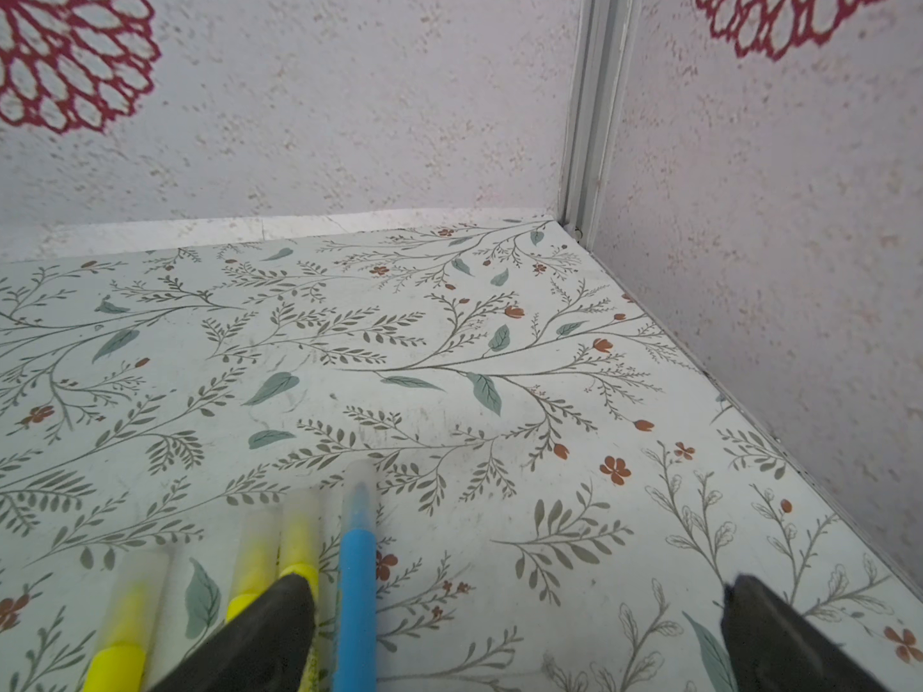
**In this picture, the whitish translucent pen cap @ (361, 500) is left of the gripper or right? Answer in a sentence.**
The side of the gripper that the whitish translucent pen cap @ (361, 500) is on is the left.

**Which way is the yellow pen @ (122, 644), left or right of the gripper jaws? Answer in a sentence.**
With respect to the fingers, the yellow pen @ (122, 644) is located on the left.

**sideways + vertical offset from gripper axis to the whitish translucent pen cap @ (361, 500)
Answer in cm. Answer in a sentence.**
The in-plane displacement from the gripper axis to the whitish translucent pen cap @ (361, 500) amounts to 7.6 cm to the left and 5.7 cm down.

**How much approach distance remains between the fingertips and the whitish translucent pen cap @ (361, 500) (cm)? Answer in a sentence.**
In the gripper's forward direction, the gap from the tips to the whitish translucent pen cap @ (361, 500) measures 8.8 cm.

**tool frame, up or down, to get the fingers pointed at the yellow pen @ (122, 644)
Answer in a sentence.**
For pointing at the yellow pen @ (122, 644), the required vertical shift in the gripper's own frame is down.

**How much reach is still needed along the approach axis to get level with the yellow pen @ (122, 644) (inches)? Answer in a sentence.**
In the gripper's forward direction, the gap from the tips to the yellow pen @ (122, 644) measures 1.2 in.

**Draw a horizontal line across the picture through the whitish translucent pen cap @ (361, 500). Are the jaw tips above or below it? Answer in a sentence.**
The jaw tips appear below the whitish translucent pen cap @ (361, 500) in the picture.

